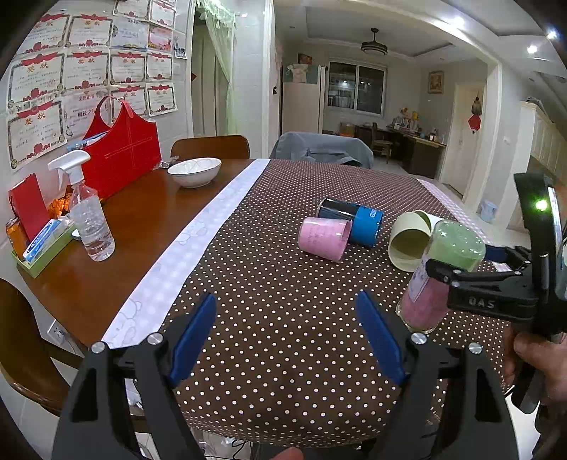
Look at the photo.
- how far away is the surface at (332, 61) from the camera in this shot
Answer in m. No need to be exact.
= 3.66
- Which is at a greater distance from the camera, the pink cup located at (324, 239) or the surface at (163, 102)?
= surface at (163, 102)
- Depth of the pale green cup located at (411, 241) from the viewer in m? No need to be exact.
= 0.33
